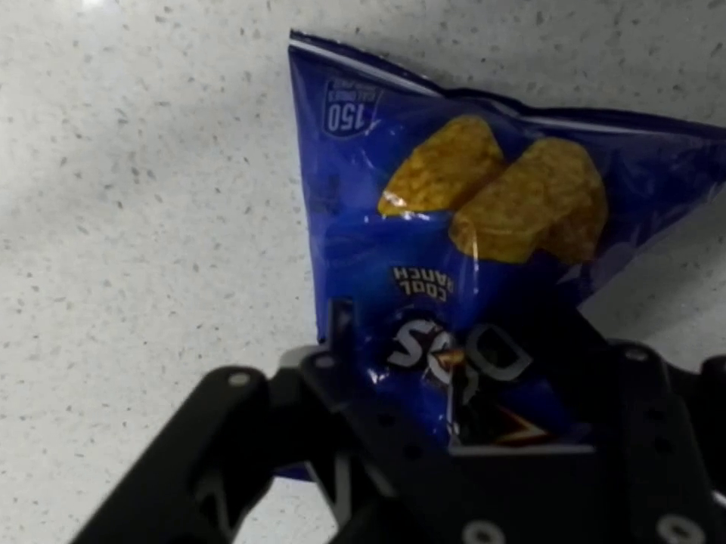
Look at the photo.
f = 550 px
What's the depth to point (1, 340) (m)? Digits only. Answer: 0.216
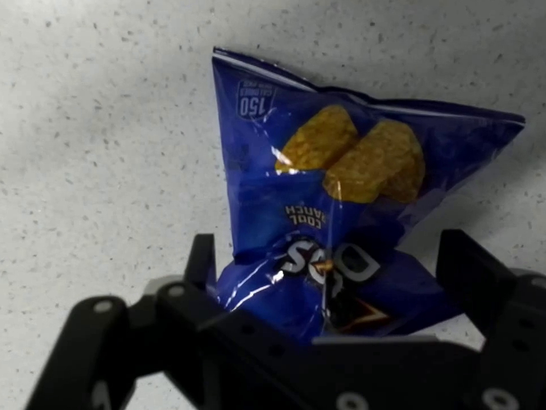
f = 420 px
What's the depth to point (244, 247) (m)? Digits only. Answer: 0.202
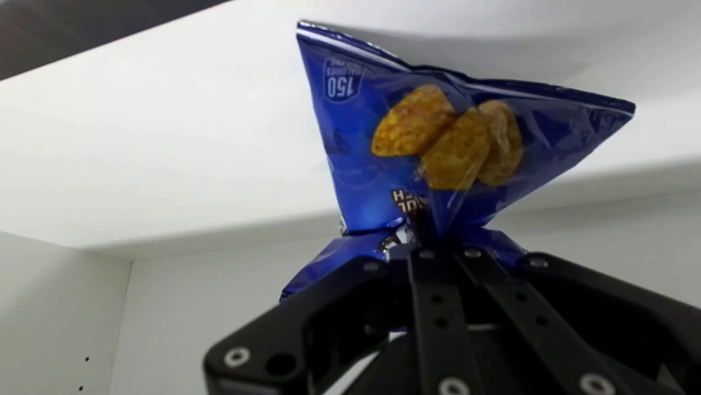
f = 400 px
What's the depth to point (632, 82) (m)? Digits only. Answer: 0.206
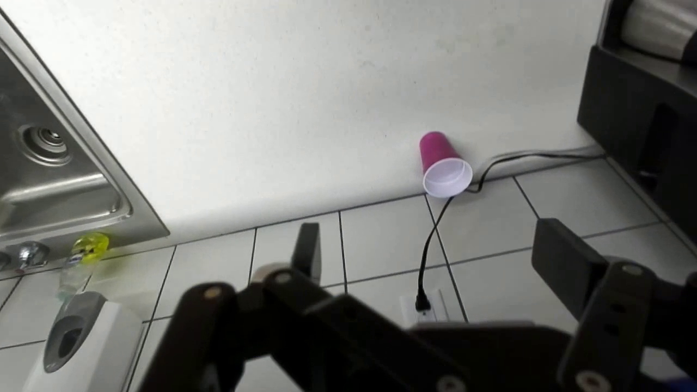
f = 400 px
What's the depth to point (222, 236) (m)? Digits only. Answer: 0.955
